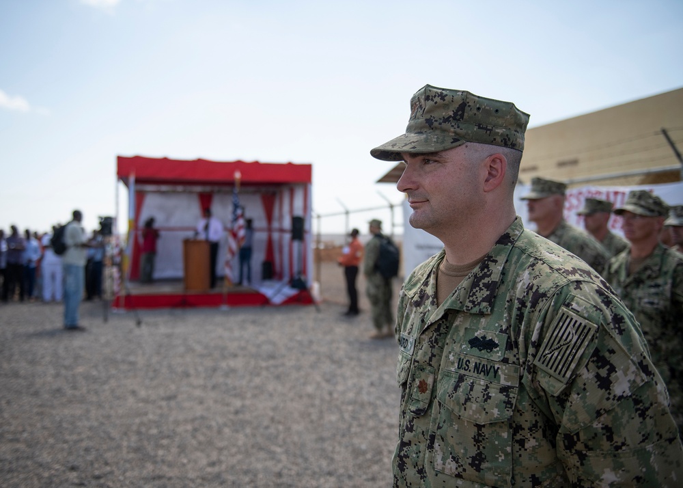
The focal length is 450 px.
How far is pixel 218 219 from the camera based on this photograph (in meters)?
14.8

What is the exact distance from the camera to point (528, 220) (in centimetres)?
393

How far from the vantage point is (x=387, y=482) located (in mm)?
3209

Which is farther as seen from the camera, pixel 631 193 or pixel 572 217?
pixel 572 217

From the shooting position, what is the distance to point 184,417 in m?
4.32

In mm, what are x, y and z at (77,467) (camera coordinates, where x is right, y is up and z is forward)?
(-1971, -1670, 3369)

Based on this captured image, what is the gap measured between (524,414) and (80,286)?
27.1 feet

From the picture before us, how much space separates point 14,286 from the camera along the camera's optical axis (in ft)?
37.6

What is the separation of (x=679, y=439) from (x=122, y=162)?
1100 centimetres

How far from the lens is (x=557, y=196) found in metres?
3.62

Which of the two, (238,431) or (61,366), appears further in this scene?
(61,366)

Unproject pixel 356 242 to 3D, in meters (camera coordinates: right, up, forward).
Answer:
(0.31, 0.02, 9.38)

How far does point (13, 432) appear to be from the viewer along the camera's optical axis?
397cm

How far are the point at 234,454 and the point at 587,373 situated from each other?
3204mm

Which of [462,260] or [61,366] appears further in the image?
[61,366]

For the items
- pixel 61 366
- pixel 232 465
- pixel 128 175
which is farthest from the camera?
pixel 128 175

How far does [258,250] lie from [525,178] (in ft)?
27.8

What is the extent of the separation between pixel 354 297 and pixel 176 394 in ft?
17.3

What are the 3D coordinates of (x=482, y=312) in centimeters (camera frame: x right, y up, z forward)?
(39, -19, 126)

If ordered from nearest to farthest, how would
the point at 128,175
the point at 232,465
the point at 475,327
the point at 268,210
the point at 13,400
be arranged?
the point at 475,327, the point at 232,465, the point at 13,400, the point at 128,175, the point at 268,210

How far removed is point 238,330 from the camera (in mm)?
8250

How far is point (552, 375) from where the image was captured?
43.1 inches

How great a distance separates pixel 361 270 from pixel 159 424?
771 inches
